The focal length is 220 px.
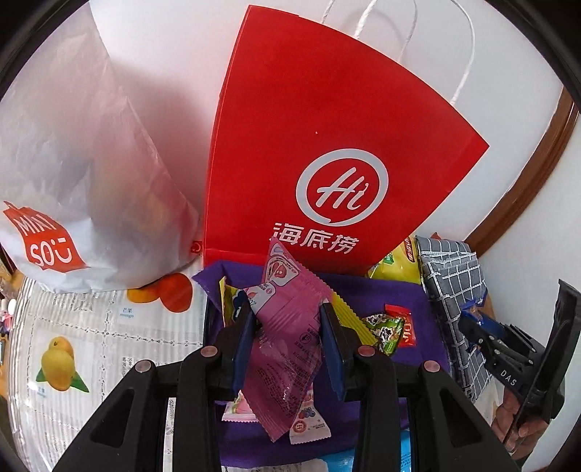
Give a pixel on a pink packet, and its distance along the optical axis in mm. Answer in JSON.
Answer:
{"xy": [287, 349], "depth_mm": 98}

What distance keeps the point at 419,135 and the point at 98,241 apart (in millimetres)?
257

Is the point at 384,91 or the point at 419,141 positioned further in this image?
the point at 419,141

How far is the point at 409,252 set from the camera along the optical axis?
1.174 feet

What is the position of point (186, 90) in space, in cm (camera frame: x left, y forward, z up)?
(10.3, 16.9, 16.6)

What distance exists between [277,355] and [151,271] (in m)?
0.18

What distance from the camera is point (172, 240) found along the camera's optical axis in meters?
0.21

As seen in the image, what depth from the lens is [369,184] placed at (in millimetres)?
176

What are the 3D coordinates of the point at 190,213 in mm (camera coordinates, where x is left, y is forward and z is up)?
(115, 247, 46)

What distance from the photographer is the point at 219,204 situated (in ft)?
0.59

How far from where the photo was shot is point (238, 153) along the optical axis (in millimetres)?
143

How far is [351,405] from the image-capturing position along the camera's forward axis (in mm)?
204

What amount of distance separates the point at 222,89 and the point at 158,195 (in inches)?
4.48

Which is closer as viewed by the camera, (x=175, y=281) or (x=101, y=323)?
(x=101, y=323)

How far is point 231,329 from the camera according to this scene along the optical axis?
3.56 inches

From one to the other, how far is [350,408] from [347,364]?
200 mm

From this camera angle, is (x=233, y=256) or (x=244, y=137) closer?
(x=244, y=137)

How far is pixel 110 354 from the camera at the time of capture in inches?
6.19
